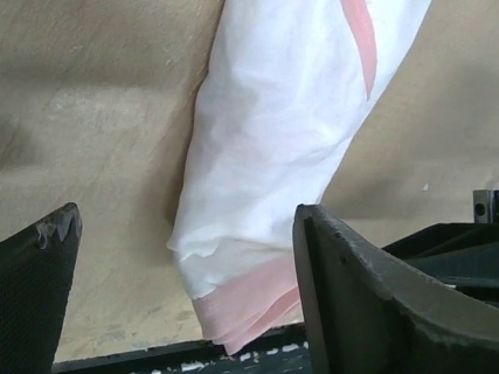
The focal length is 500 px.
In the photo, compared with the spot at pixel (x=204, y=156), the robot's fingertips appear lower.
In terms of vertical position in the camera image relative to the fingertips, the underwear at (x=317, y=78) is further up.
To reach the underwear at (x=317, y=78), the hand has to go right.
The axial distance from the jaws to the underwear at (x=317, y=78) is 5.7 cm.
